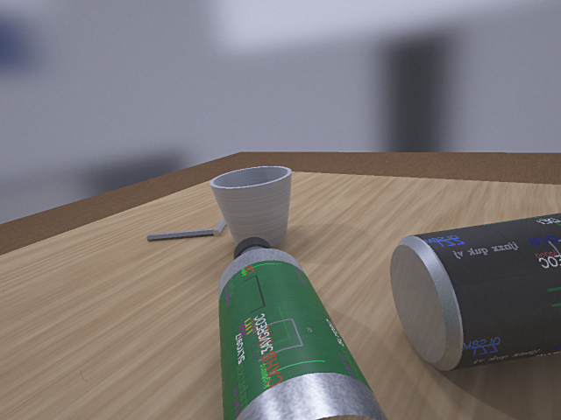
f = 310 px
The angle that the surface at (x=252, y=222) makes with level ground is 78°.
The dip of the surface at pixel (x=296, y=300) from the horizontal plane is 22°.
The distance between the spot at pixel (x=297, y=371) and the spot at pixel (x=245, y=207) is 19.5 centimeters.
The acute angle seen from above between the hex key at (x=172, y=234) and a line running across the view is 4°.
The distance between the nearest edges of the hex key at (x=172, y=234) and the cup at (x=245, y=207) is 2.1 centimeters.
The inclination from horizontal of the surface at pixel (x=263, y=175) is 81°.
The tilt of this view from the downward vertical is 70°.
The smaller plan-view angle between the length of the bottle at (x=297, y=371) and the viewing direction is 10°.
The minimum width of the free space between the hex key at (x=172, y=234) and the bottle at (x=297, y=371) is 11.8 centimeters.
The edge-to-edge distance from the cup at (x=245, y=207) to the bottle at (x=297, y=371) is 5.3 centimeters.
